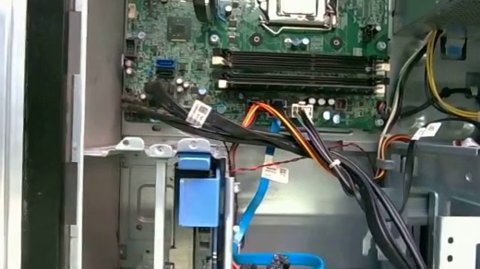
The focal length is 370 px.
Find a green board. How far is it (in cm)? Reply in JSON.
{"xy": [163, 27], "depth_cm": 33.2}
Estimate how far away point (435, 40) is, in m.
0.331
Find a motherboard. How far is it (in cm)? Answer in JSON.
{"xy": [254, 5], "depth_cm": 33.6}
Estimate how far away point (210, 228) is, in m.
0.203
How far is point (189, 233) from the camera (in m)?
0.202
